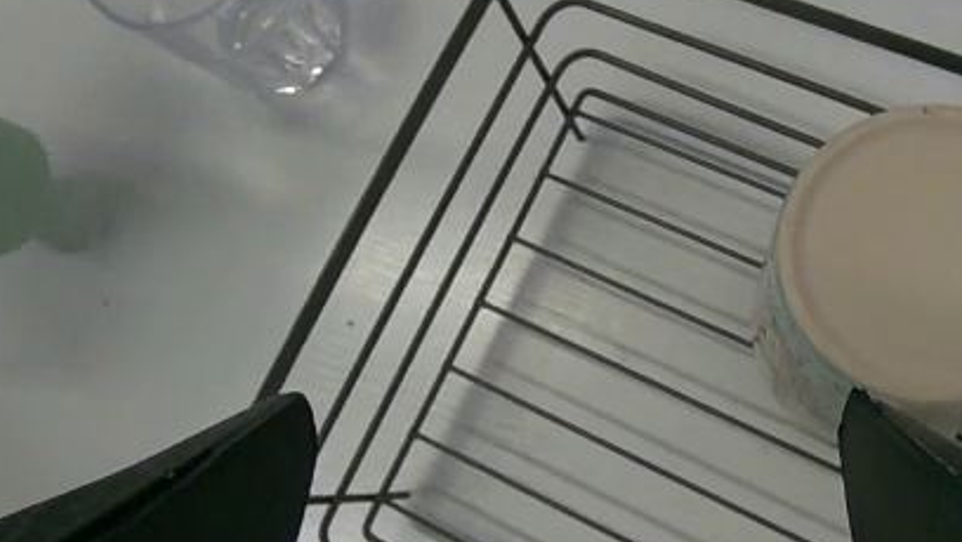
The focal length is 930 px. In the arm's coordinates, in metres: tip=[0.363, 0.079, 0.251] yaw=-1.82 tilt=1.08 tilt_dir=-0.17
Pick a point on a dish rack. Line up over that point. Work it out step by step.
Dish rack: at (578, 536)
Spot straight below the gripper: (690, 463)
Gap right in the image ≈ -0.047 m
Gap up in the image ≈ -0.030 m
Image right, in the arm's axes = (cos(yaw), sin(yaw)) = (cos(-1.82), sin(-1.82)) = (-0.247, -0.969)
Image up, in the arm's axes = (-sin(yaw), cos(yaw)) = (0.969, -0.247)
Move = gap right × image right + gap up × image up = -0.047 × (-0.247, -0.969) + (-0.030) × (0.969, -0.247) = (-0.017, 0.053) m
Goal = tip + move = (0.363, 0.079) + (-0.017, 0.053) = (0.346, 0.132) m
Distance to move = √((-0.017)² + 0.053²) = 0.056 m
Lined up already (within 0.02 m)? 0.056 ≥ 0.02, so no
